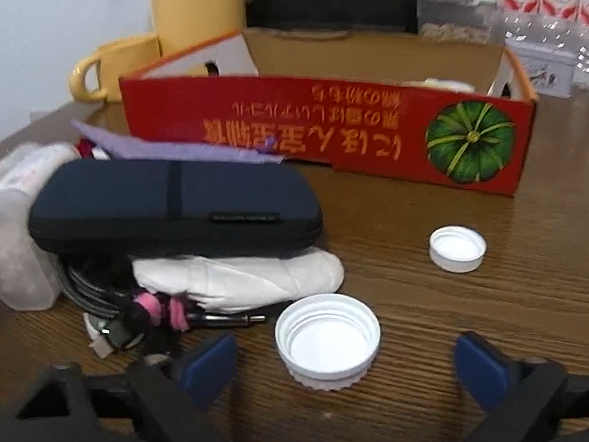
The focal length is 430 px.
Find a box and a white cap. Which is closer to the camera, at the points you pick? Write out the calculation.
Box: at (342, 99), depth ≈ 26.9 cm
White cap: at (326, 336), depth ≈ 16.4 cm
Comparison: 16.4 < 26.9
Closer to the camera: white cap
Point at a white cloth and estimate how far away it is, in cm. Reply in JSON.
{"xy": [222, 285], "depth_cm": 16.9}
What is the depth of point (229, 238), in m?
0.176
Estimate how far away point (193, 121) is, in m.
0.309
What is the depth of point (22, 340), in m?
0.165
